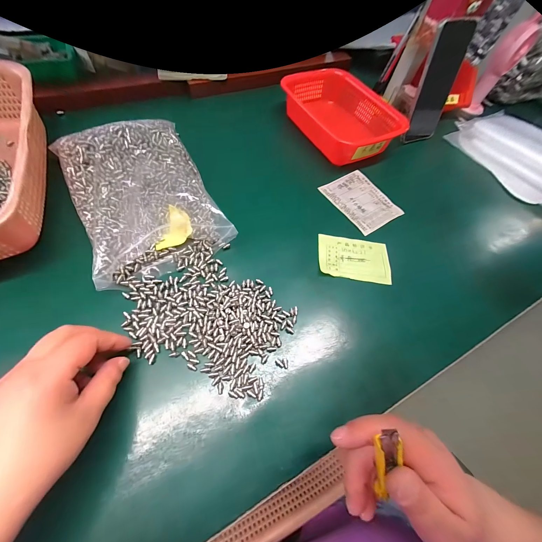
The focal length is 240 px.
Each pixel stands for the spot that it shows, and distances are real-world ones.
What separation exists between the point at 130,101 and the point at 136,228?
332mm

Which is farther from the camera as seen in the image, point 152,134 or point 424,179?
point 424,179

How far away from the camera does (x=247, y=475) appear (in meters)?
0.20

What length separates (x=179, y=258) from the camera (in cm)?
29.7

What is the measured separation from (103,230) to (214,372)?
0.21 metres

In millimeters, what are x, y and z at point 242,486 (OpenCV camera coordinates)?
(-23, 178, 201)

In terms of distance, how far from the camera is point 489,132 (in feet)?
1.55

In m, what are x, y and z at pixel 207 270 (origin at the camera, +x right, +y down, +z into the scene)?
(-0.077, -0.001, 0.295)

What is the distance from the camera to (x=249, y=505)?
196 mm

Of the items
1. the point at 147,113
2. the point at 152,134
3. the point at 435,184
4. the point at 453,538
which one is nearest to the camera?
the point at 453,538

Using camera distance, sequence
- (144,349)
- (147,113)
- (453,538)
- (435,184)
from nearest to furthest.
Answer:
(453,538)
(144,349)
(147,113)
(435,184)

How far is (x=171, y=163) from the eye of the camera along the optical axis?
339mm

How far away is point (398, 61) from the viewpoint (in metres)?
0.48

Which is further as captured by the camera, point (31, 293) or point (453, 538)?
point (31, 293)

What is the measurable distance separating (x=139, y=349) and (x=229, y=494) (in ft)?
0.49

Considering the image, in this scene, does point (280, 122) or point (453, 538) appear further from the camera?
point (280, 122)

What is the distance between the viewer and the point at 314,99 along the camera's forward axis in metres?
0.51

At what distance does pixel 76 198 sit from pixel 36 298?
0.453ft

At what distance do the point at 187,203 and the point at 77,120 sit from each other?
1.003 feet

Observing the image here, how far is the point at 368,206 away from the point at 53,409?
414 millimetres

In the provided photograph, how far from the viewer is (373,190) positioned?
399 millimetres

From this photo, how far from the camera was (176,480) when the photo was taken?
0.654 feet

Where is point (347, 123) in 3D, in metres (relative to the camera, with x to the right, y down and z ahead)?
(0.150, -0.292, 0.481)
